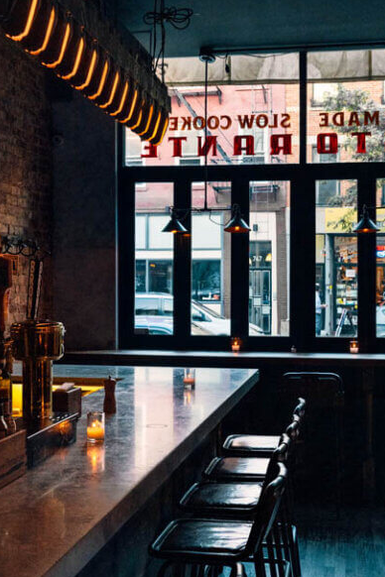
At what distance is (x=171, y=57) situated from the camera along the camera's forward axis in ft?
22.6

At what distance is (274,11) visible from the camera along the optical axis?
5710 mm

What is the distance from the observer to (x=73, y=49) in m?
3.19

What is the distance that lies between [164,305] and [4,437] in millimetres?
5041

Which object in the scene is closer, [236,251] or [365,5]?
[365,5]

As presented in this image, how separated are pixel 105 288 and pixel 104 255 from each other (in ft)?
0.96

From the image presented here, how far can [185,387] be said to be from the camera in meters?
4.17

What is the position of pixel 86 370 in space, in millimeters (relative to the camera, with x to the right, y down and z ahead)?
(-635, 492, 4935)

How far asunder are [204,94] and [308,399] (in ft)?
9.72

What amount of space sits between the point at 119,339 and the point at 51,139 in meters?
1.84

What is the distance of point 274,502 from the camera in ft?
8.40

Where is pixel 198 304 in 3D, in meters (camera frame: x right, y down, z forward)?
(0.06, 0.14, 7.19)

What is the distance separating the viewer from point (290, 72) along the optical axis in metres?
7.06

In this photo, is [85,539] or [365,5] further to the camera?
[365,5]

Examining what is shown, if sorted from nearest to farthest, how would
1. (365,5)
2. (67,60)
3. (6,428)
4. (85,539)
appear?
(85,539), (6,428), (67,60), (365,5)

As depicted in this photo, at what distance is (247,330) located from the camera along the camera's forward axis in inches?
280

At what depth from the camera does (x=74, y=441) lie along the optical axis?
2789 millimetres

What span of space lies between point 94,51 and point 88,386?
184cm

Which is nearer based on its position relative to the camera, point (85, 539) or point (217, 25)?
point (85, 539)

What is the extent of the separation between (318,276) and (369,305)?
1.61 feet

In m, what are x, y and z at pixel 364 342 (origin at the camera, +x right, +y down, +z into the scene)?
(1.43, 0.45, 6.91)

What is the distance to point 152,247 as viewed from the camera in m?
7.24

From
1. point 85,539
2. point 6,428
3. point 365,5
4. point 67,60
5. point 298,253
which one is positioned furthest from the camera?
point 298,253
